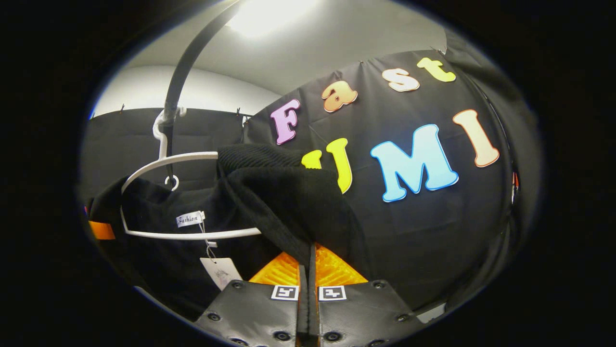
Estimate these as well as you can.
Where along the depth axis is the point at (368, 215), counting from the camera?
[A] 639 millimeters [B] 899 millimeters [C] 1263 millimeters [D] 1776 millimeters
A
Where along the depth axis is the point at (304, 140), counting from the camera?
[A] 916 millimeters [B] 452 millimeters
A
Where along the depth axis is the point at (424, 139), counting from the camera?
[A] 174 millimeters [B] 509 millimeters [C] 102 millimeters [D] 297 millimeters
B
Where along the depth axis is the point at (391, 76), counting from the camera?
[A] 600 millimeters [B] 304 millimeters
A
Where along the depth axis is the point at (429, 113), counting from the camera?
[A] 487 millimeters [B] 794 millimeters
A
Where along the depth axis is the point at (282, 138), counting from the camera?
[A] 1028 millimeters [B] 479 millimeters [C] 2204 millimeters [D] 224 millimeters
A
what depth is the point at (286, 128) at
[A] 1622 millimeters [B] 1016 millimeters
B
